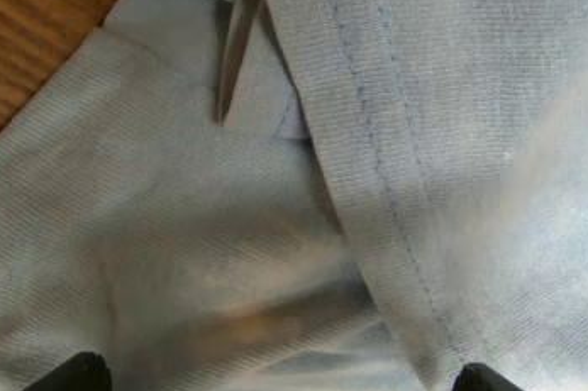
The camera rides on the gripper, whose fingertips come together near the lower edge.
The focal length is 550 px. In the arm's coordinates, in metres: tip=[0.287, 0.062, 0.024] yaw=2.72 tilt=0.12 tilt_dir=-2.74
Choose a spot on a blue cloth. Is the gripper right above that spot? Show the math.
Blue cloth: pixel (421, 137)
Spot straight below the gripper: (272, 317)
Offset right in the image ≈ 0.025 m
Offset up in the image ≈ 0.041 m
Image right, in the arm's axes = (cos(yaw), sin(yaw)) = (cos(2.72), sin(2.72)) = (-0.912, 0.409)
Image up, in the arm's axes = (-sin(yaw), cos(yaw)) = (-0.409, -0.912)
Move = offset right · image right + offset up · image up = 0.025 · (-0.912, 0.409) + 0.041 · (-0.409, -0.912) = (-0.040, -0.027) m
New position = tip + move = (0.287, 0.062) + (-0.040, -0.027) = (0.247, 0.035) m
Length of the move = √((-0.040)² + (-0.027)²) = 0.048 m
Lined up (within 0.02 m)? 0.048 ≥ 0.02, so no
